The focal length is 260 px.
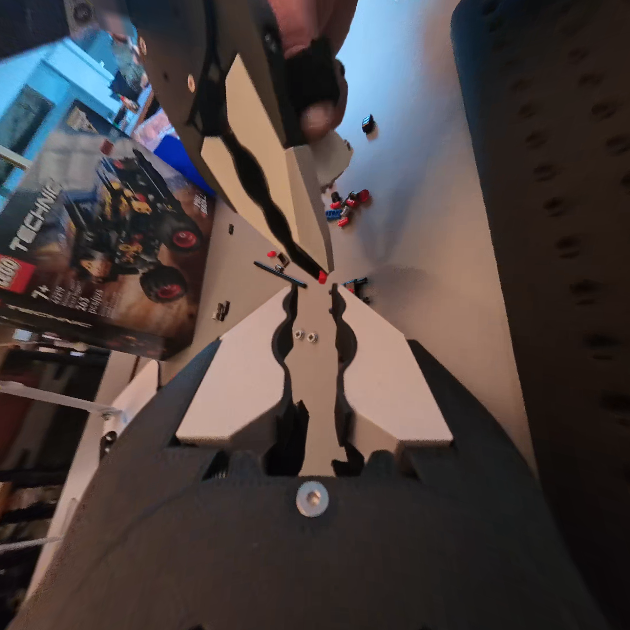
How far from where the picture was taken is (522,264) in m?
0.125

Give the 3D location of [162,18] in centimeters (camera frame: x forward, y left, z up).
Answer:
(12.2, 7.0, 13.6)

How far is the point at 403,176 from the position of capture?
0.682 feet

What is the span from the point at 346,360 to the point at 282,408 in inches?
1.66

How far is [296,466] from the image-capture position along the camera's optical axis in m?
0.180

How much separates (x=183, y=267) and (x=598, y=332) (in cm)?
39.3

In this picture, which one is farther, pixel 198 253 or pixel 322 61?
pixel 198 253

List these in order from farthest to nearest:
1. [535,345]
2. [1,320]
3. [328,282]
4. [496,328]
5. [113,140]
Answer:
[113,140] → [1,320] → [328,282] → [496,328] → [535,345]

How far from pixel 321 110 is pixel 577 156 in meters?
0.119

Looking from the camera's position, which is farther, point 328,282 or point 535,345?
point 328,282

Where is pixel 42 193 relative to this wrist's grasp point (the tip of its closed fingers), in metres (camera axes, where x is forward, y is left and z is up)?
(0.109, 0.269, 0.104)

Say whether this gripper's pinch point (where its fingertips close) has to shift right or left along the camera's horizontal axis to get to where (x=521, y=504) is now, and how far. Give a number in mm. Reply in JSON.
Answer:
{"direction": "right", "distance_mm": 40}

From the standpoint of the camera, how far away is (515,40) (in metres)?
0.160

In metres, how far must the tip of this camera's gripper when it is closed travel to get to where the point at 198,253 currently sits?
0.300

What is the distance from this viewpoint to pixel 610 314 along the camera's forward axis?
0.321ft

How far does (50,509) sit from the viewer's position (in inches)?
55.26

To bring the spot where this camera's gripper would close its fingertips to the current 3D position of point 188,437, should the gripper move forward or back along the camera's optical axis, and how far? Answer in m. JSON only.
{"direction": "back", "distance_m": 0.088}

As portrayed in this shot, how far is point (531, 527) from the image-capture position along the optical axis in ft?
0.160

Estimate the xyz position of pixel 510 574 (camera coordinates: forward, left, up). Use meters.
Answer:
(0.041, -0.030, -0.040)

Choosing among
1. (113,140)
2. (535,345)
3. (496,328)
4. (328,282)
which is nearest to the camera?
(535,345)

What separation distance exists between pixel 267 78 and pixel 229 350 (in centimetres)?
11.0

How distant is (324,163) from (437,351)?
0.123 m

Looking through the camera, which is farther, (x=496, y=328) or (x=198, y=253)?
(x=198, y=253)

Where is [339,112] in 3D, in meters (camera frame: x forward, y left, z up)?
(0.174, -0.016, 0.133)

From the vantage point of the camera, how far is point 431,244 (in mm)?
174

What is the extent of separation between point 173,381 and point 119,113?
5.623 m

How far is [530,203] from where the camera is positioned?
128 millimetres
